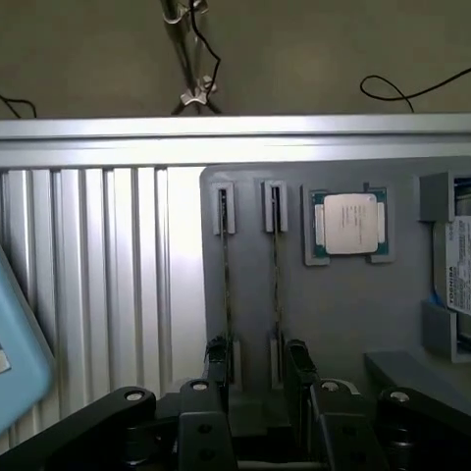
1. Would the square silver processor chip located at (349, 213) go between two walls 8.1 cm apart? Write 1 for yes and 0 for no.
1
